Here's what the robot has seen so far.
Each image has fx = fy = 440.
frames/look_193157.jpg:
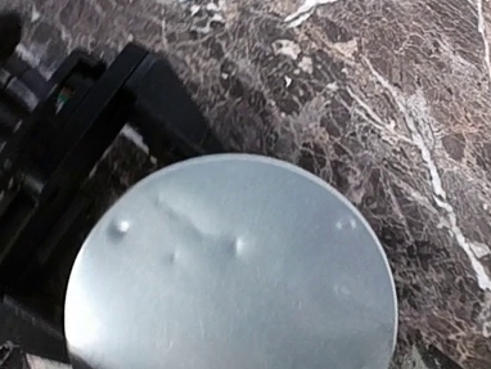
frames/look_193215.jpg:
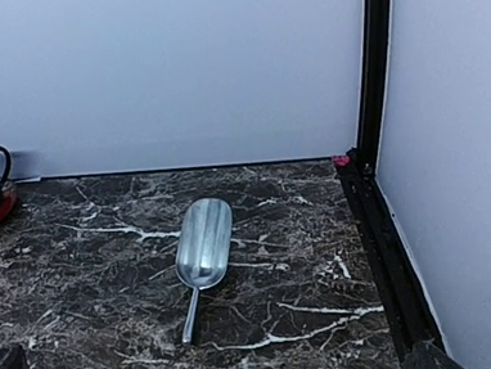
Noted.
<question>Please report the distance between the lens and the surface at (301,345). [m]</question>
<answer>0.430 m.</answer>
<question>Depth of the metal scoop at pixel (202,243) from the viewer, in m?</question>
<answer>0.489 m.</answer>
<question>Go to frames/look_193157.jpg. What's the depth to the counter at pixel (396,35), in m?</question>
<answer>0.253 m.</answer>
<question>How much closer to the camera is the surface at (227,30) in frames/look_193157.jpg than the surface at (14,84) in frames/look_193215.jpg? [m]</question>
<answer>0.365 m.</answer>
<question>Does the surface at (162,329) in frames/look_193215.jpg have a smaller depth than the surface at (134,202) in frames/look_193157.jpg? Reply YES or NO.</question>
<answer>NO.</answer>
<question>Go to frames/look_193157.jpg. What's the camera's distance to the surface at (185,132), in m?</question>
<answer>0.157 m.</answer>
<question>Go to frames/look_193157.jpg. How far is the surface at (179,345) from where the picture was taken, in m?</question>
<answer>0.102 m.</answer>
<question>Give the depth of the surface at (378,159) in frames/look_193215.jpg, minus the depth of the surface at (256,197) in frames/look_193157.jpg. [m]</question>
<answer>0.586 m.</answer>
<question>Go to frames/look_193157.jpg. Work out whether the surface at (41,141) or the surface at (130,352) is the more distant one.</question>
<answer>The surface at (41,141).</answer>
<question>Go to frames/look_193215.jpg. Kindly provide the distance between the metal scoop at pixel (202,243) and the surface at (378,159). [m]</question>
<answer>0.354 m.</answer>
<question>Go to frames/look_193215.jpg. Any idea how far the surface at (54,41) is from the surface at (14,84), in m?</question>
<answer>0.104 m.</answer>
